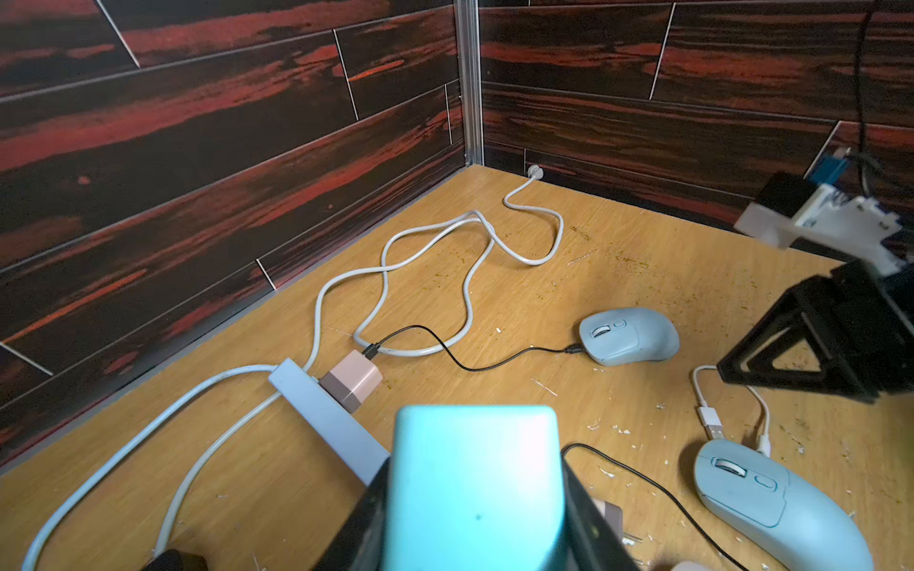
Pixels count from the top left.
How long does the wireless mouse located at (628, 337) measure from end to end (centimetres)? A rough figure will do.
10
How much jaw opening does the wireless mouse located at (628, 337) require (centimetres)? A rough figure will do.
6
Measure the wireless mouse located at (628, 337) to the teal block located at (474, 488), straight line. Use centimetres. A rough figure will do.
31
